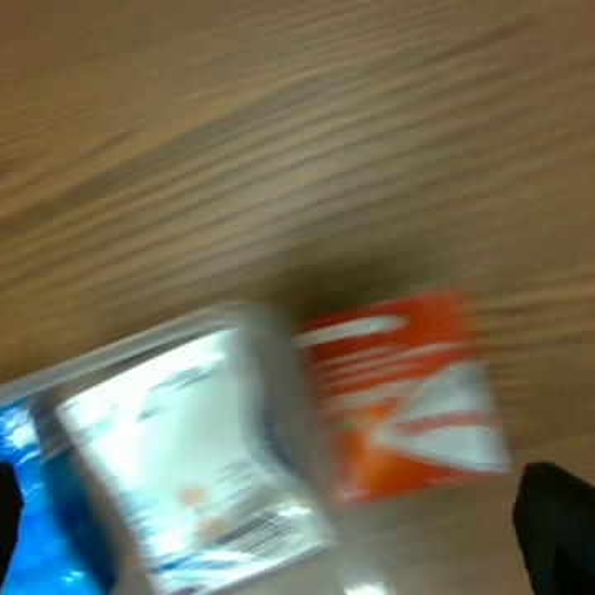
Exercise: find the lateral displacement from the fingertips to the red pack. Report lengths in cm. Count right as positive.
+6.4
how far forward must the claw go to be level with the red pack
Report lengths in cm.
11.7
